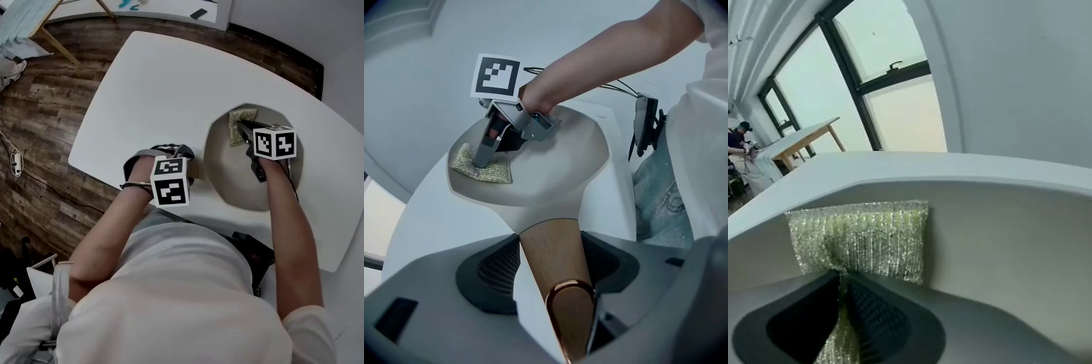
the thinly pinched scrubber at (860, 240) distance from lens: 4.5 in
depth to the spot at (828, 243): 4.2 in
closest between the spot at (922, 53) and the spot at (782, 119): the spot at (922, 53)
d(the spot at (782, 119), the thinly pinched scrubber at (860, 240)): 153.3 in
farther one between the spot at (820, 222) and the spot at (793, 74): the spot at (793, 74)
